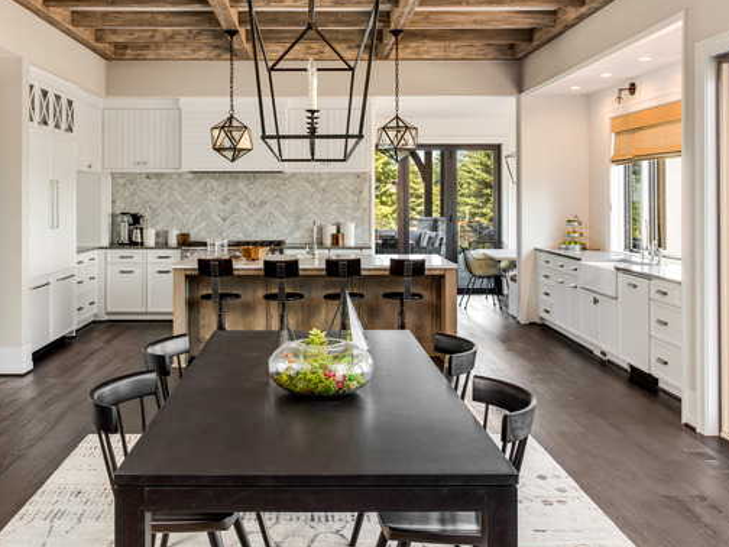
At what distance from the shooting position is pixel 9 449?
11.9 feet

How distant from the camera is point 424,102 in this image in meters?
8.28

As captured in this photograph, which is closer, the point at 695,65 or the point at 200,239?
the point at 695,65

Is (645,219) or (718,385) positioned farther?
(645,219)

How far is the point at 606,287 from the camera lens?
233 inches

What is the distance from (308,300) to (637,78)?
3948 mm

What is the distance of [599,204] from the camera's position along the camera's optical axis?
7663 mm

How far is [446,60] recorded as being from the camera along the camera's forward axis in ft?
25.0

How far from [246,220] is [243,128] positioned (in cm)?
320

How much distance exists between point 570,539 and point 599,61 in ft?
14.6

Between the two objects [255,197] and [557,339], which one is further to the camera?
[255,197]

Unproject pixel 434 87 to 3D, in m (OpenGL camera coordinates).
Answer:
(0.80, 2.15, -7.69)

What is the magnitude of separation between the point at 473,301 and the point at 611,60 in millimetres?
4672

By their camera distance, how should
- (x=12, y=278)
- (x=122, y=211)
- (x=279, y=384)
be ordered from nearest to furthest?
(x=279, y=384), (x=12, y=278), (x=122, y=211)

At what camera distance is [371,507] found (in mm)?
1560

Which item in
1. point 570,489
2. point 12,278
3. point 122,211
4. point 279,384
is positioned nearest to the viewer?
point 279,384

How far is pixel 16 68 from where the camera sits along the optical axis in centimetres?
529

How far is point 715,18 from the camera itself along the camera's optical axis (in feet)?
13.2

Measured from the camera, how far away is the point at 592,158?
7.82 m

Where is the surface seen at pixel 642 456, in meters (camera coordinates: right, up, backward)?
(1.53, -1.01, -3.75)

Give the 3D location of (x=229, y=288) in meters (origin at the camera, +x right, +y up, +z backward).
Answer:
(-1.26, -0.14, -6.00)

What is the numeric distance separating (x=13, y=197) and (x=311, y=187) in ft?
12.8

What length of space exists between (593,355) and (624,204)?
73.8 inches
